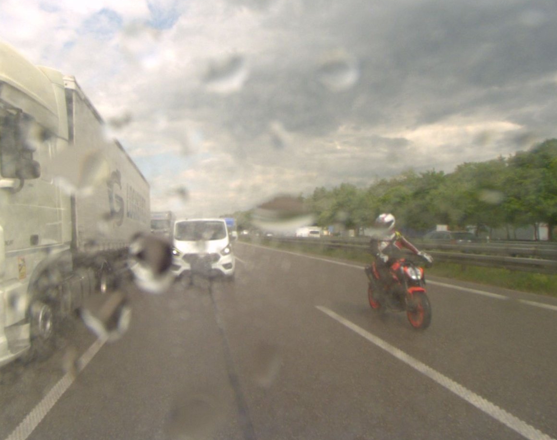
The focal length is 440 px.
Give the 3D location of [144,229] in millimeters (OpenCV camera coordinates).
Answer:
(-5316, 348, 16095)

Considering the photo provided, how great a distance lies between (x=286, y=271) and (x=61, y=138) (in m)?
11.7

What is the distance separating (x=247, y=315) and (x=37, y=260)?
4.46m

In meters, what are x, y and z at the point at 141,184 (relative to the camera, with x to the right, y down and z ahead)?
(-5.34, -1.34, 15.88)

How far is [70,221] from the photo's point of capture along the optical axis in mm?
6210

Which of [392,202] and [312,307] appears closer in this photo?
[312,307]

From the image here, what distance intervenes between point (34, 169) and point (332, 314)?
19.5 feet

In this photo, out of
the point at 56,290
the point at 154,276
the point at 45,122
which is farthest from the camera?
the point at 154,276

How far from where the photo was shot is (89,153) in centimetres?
757

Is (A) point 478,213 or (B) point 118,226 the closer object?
(B) point 118,226

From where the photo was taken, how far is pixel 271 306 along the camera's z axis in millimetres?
9232

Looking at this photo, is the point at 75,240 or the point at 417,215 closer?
the point at 75,240

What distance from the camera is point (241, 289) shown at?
38.9 ft

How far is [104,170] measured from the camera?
8769 millimetres

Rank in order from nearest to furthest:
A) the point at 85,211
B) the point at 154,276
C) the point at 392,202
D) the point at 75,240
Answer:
the point at 75,240
the point at 85,211
the point at 154,276
the point at 392,202

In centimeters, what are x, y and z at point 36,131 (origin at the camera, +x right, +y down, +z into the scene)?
(-296, -108, 485)

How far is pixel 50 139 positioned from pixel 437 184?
74183 millimetres

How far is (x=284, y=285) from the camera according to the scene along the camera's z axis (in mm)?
12609

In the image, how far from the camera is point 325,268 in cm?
1750

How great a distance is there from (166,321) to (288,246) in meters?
27.1

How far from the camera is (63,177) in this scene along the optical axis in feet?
19.1

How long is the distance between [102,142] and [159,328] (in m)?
4.17

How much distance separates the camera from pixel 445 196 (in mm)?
69064
